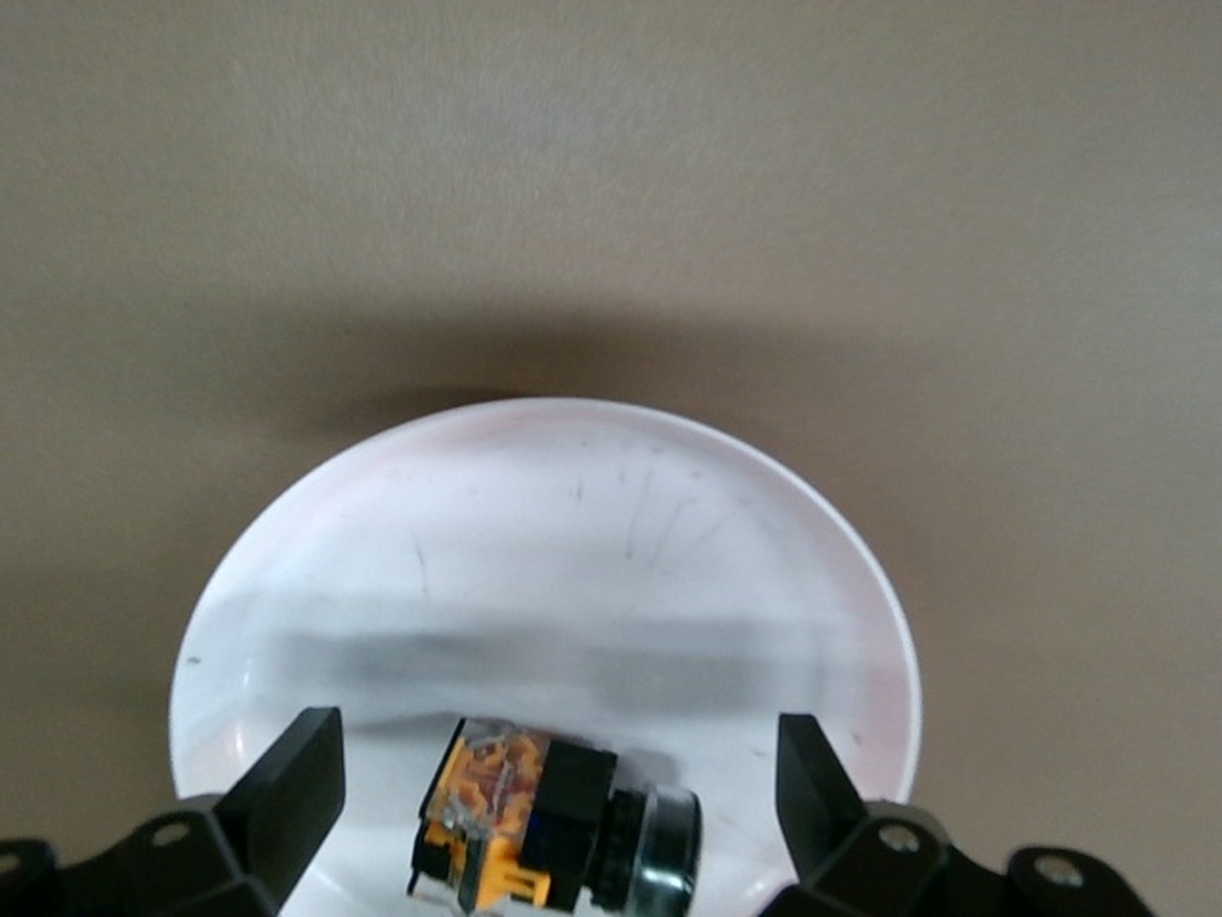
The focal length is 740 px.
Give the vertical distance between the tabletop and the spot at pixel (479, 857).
1.5in
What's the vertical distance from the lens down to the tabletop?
7.0in
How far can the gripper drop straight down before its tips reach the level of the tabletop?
1.4in
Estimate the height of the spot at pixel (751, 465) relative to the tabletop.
0.6in
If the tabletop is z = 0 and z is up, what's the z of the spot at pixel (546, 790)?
1.0in
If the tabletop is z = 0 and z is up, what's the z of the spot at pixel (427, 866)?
1.4in
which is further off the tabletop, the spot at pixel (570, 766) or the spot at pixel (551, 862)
the spot at pixel (551, 862)
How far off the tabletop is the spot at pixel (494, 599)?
0.0in
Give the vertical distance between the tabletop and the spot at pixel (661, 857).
1.4in
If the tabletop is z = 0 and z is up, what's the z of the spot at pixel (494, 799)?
1.1in
